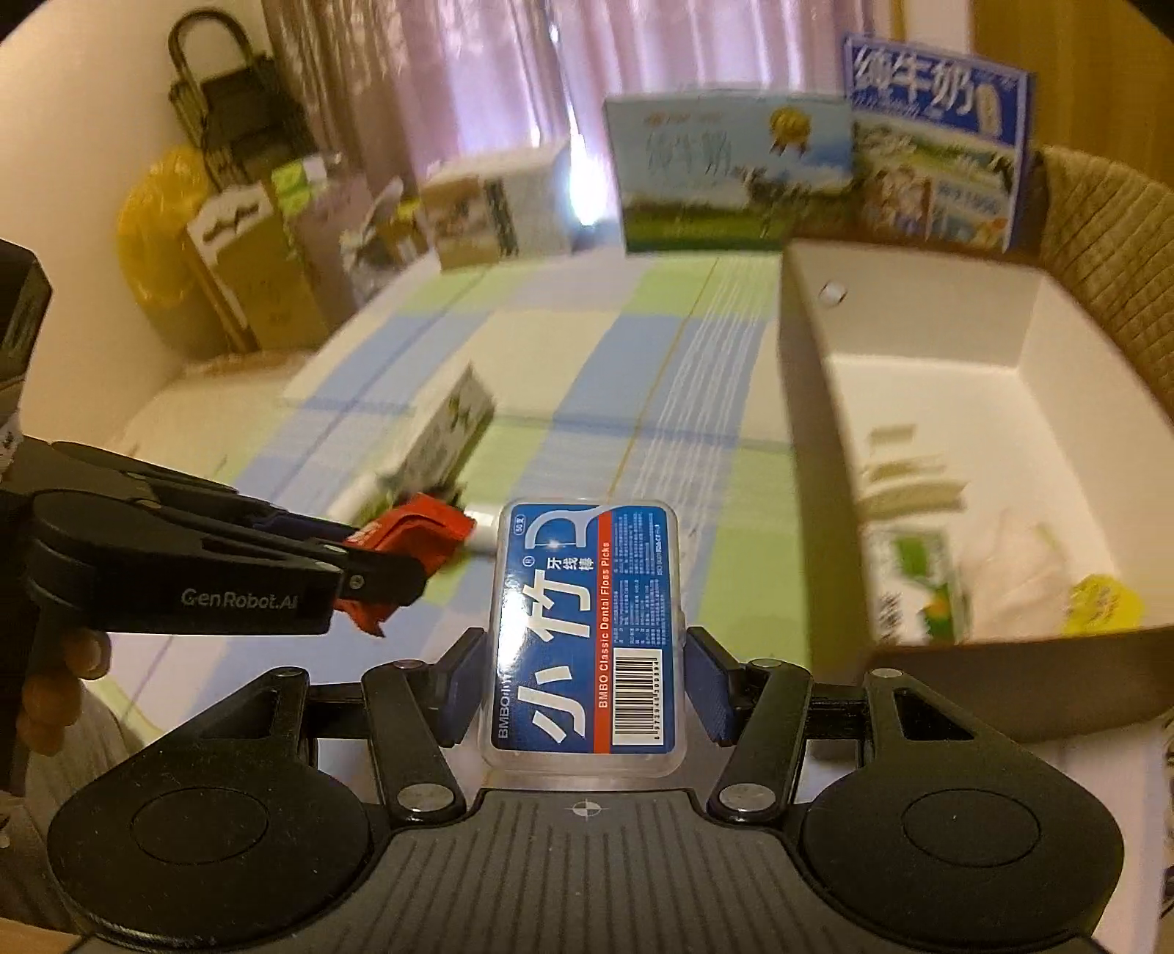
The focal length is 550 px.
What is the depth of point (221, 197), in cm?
112.1
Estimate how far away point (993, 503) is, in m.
0.299
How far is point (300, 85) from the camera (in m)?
1.334
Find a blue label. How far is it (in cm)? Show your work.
Location: (585, 614)
Opposite edges: (498, 627), (673, 630)
Apparent size = √((673 − 498)² + (630 − 627)²) = 175 px
True size ≈ 4.3 cm
Depth = focal length × true size ÷ apparent size = 550 × 4.3 ÷ 175 = 13.5 cm
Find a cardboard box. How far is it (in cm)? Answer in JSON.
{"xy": [976, 352], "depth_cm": 38.1}
